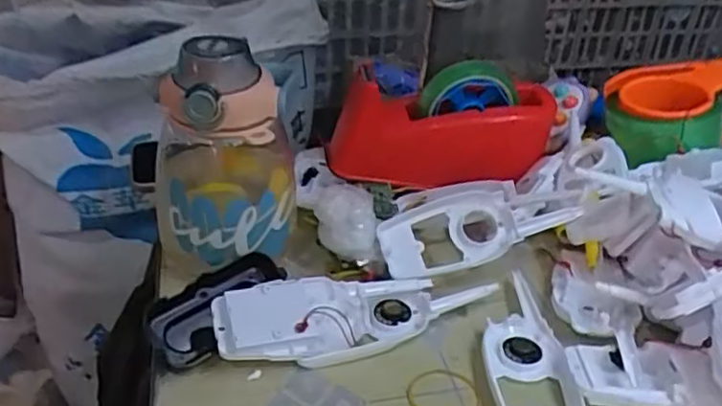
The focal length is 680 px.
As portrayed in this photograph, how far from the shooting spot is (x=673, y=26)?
1.34m

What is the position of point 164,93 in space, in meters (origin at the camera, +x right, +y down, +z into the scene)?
(-0.147, -0.082, 0.510)

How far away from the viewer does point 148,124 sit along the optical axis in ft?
2.42

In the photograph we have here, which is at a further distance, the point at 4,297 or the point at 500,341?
the point at 4,297

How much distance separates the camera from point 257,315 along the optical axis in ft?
1.54

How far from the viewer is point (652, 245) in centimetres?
52.6

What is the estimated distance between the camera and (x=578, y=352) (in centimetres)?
47.8

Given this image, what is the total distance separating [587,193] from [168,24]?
0.56m

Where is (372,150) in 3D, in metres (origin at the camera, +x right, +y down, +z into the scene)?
(0.011, -0.049, 0.640)

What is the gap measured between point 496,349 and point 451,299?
0.05m

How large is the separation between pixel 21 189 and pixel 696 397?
2.383 ft

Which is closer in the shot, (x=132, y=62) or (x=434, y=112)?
(x=434, y=112)

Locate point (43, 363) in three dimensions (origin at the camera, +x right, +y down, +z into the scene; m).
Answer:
(-0.459, 0.232, 0.987)

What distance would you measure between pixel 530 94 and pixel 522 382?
275 millimetres

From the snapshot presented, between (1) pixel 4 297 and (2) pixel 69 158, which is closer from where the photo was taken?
(2) pixel 69 158

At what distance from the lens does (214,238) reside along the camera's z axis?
20.39 inches

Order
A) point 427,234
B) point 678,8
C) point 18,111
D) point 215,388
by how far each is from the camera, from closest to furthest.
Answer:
point 215,388
point 427,234
point 18,111
point 678,8

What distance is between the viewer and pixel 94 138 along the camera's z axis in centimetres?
76.7

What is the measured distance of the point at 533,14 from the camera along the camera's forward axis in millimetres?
1141

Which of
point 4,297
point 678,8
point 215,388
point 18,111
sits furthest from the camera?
point 678,8

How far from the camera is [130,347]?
0.74m

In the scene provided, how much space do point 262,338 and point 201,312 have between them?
5.9cm

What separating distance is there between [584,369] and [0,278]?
36.28 inches
